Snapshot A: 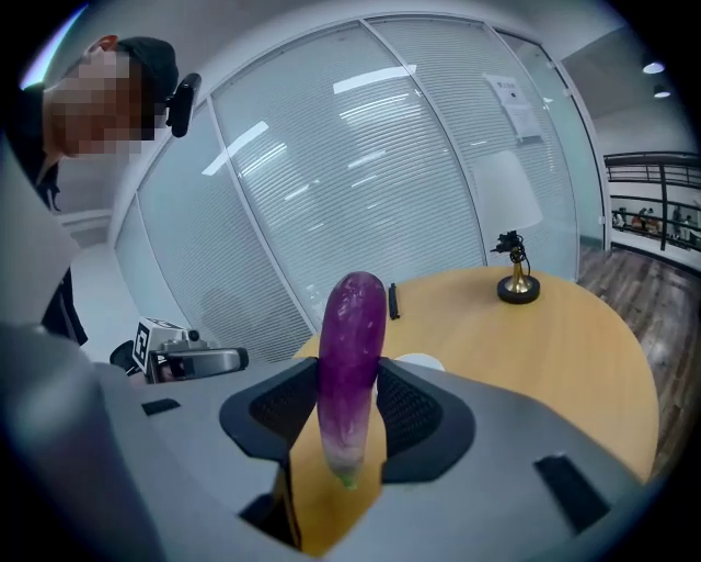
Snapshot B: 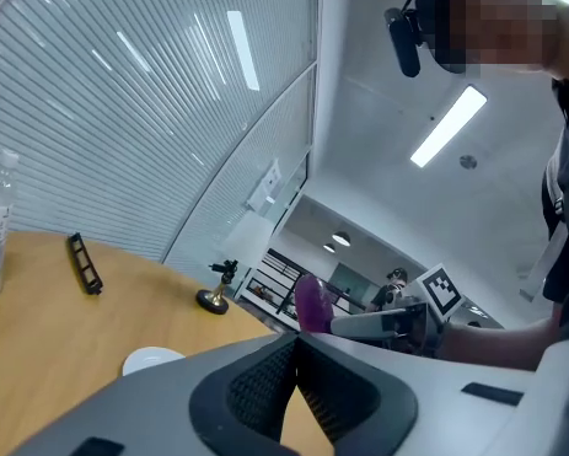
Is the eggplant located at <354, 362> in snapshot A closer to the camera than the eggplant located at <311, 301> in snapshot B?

Yes

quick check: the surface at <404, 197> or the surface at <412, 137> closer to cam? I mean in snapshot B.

The surface at <412, 137>

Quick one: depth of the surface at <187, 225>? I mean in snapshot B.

0.993 m

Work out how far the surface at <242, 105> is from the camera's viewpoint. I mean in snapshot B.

0.888 m

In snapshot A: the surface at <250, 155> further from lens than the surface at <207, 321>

No

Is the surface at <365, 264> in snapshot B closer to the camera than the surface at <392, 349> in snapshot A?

No

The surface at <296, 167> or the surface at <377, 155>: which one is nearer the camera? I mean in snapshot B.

The surface at <296, 167>

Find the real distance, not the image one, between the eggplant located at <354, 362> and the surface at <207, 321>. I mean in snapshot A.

1.490 m

